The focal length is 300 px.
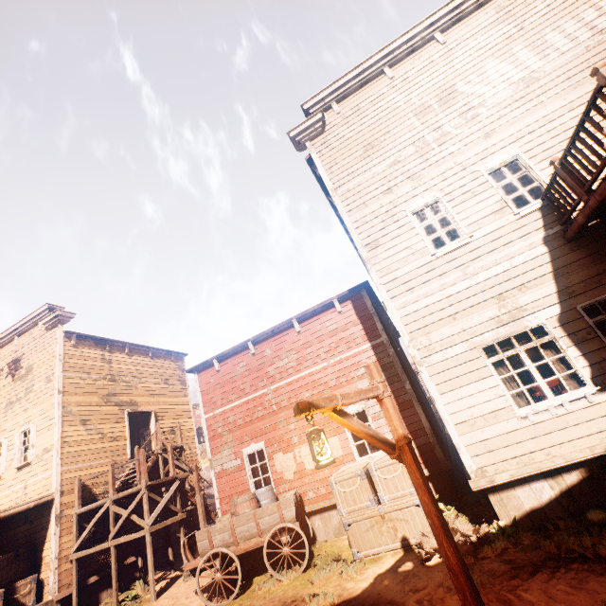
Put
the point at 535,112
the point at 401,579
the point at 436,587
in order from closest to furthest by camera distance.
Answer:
the point at 436,587 < the point at 401,579 < the point at 535,112

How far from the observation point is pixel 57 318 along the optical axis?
14.6m

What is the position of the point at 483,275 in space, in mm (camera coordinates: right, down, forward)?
(4176, -647, 7016)

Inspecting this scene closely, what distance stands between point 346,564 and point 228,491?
561 cm

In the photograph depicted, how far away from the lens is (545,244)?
6.70 meters

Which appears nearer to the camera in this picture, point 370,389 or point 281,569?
point 370,389

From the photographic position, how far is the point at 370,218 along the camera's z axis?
859cm

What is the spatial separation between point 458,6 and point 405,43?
1.70 meters

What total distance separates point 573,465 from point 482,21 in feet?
39.0

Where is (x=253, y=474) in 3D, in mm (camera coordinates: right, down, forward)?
(-1830, 6328, 11156)

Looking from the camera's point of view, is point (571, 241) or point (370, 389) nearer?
point (370, 389)

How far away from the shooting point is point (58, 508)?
11.5 meters

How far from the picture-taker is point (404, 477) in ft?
23.7

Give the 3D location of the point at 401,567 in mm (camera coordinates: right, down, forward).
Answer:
(1956, 5282, 6047)

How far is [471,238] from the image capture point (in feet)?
24.1

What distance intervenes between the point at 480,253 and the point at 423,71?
20.8 feet

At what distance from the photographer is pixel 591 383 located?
224 inches

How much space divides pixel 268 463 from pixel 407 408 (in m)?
5.21

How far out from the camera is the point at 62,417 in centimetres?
1305

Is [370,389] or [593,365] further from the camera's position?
[593,365]

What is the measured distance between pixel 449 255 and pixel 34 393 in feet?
59.2

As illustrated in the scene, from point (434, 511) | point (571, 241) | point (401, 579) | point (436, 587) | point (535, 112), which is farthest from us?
point (535, 112)

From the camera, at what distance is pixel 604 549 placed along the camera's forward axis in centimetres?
429
